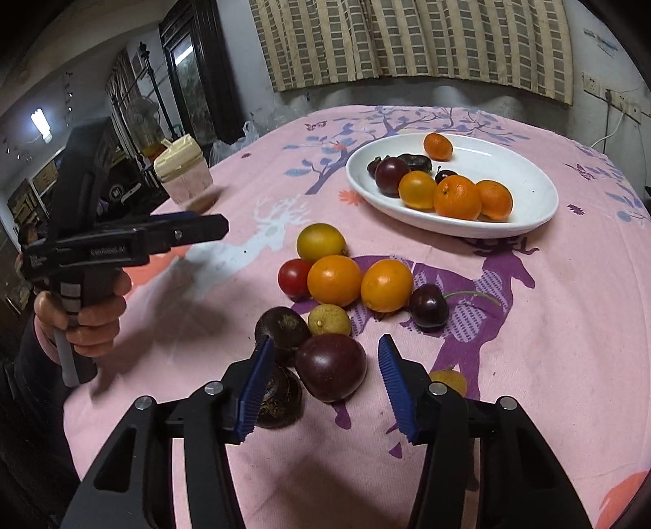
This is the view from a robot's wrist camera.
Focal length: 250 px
Find out if the point at [401, 284] is farther than 0.088 metres from the camera
(a) Yes (b) No
(a)
Say the depth of the point at [501, 184].
(a) 0.129 metres (b) 0.181 metres (c) 0.253 metres
(b)
Compare the depth of the point at [268, 429] and the point at [208, 400]; which is closer to the camera?
(a) the point at [208, 400] (b) the point at [268, 429]
(a)
Calculate the distance from the point at [208, 400] to the point at [268, 429].
(a) 0.792 metres (b) 0.370 metres (c) 0.173 metres (d) 0.081 metres
(d)
